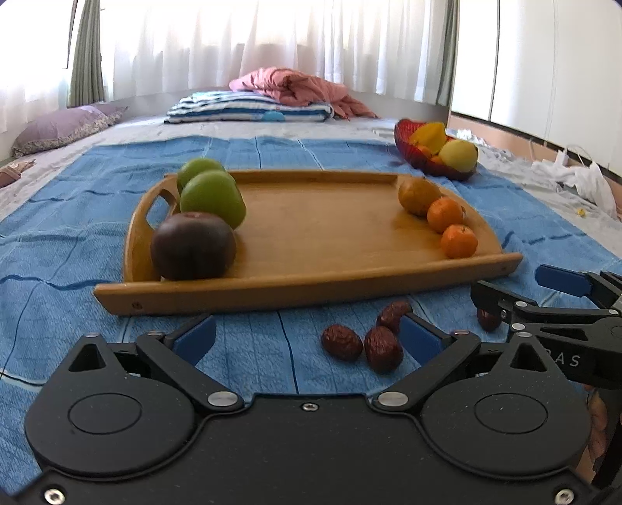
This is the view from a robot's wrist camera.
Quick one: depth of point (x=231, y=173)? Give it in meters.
around 0.383 metres
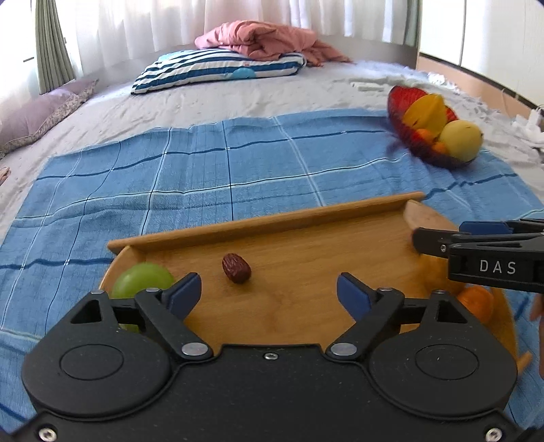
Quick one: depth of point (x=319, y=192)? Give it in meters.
around 0.329 metres
